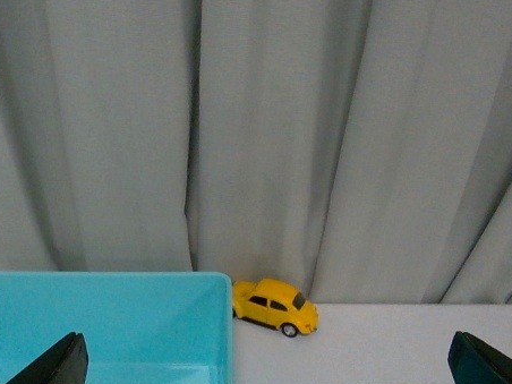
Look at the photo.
how far sideways is the yellow beetle toy at (276, 308) from the tool tip
In m, please. -> Right 0.048 m
How far away along the pointing direction is the yellow beetle toy at (276, 308) from the gripper fingertips in m? -> About 0.283 m
